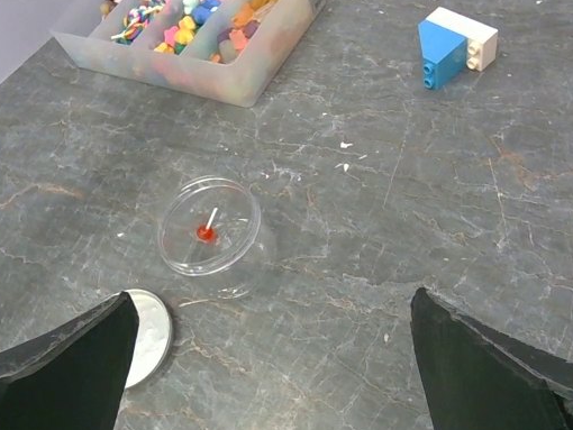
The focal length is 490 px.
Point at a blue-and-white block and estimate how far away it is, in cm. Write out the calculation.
Position in the image: (443, 44)
Edges: (441, 25), (447, 81)
Size in the image = √((447 - 441)² + (81 - 25)²) = 56 px
Real size ≈ 4.8 cm
Depth = focal length · real size / size in the image = 490 · 4.8 / 56 = 42.0 cm
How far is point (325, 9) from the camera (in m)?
0.539
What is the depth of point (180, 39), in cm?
52.7
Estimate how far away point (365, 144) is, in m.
0.431
